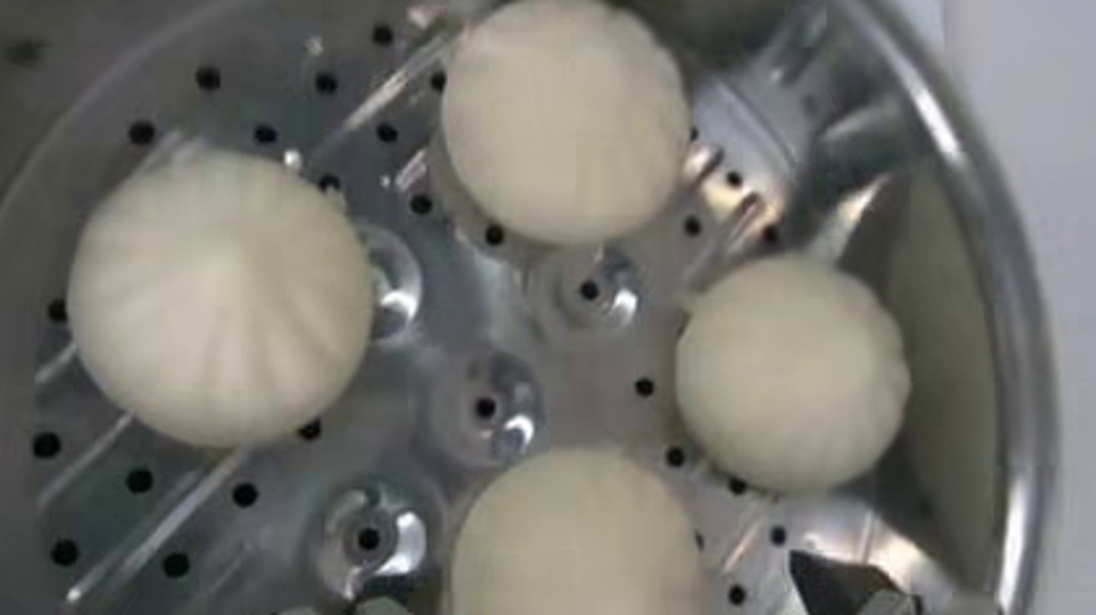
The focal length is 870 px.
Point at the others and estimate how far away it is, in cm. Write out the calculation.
Pixel: (221, 299)
Edges: (93, 216), (348, 381)
Size in the image = √((348 − 93)² + (381 − 216)²) = 304 px
Real size ≈ 7.3 cm
Depth = focal length × real size / size in the image = 870 × 7.3 / 304 = 20.9 cm
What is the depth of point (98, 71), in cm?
23.6
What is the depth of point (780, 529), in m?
0.283
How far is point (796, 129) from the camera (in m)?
0.285
